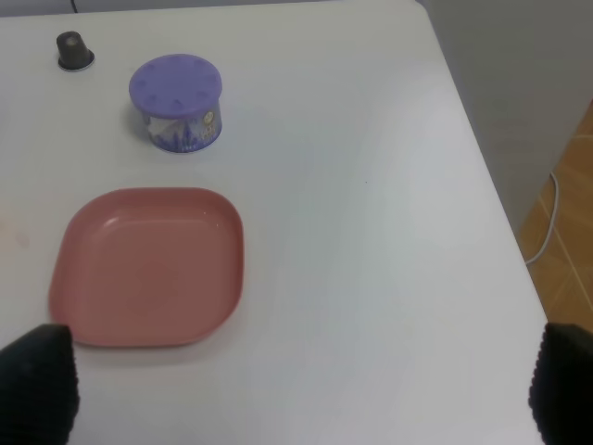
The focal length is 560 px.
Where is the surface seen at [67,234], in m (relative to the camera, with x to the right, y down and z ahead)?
(-0.172, 0.008, 0.424)

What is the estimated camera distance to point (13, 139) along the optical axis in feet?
1.655

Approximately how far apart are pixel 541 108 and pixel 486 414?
2.301 feet

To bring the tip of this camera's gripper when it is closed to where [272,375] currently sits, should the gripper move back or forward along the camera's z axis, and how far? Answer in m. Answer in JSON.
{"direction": "forward", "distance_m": 0.255}

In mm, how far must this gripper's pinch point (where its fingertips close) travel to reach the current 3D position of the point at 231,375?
268

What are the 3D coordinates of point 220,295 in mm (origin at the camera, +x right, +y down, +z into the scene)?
(-57, 53, 413)

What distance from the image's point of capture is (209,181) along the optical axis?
0.481 meters

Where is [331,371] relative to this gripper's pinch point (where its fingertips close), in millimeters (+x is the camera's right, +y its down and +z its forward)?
(19, 69, 257)

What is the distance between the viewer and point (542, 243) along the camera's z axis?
1.346 meters

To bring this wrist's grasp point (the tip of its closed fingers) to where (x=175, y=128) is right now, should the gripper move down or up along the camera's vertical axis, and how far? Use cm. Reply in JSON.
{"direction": "up", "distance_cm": 10.9}

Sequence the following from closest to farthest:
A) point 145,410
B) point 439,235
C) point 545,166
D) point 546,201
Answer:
point 145,410, point 439,235, point 545,166, point 546,201

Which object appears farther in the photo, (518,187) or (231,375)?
(518,187)

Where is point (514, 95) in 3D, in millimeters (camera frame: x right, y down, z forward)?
(338, -199, 889)

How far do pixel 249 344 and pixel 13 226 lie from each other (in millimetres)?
214

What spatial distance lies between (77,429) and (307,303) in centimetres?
16.9

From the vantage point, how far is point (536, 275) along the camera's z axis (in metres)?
1.290

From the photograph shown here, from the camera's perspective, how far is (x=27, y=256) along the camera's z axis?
43.0cm

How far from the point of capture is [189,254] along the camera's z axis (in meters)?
0.436

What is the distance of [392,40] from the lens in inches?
24.11

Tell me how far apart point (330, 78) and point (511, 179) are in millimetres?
642

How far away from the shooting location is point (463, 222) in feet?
1.502

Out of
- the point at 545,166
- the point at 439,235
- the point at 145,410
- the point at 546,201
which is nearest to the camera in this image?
the point at 145,410

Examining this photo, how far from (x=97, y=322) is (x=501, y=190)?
90.5 cm

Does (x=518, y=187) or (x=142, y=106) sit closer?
(x=142, y=106)

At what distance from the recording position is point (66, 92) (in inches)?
21.50

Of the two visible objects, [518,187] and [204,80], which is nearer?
[204,80]
